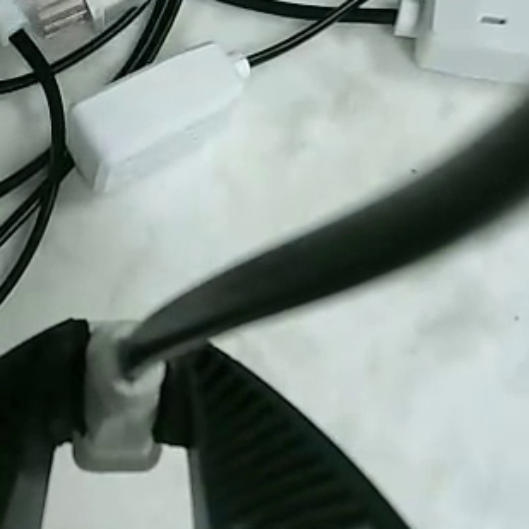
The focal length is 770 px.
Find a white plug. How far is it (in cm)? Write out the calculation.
Pixel: (110, 415)
Edge pixels: (85, 396), (158, 400)
Size in pixels = √((158 - 85)² + (400 - 396)²) = 73 px
Physical size ≈ 1.2 cm
Depth = focal length × physical size / size in pixels = 770 × 1.2 / 73 = 12.7 cm
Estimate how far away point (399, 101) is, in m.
0.237
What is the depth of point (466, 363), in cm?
21.3
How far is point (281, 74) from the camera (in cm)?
24.1
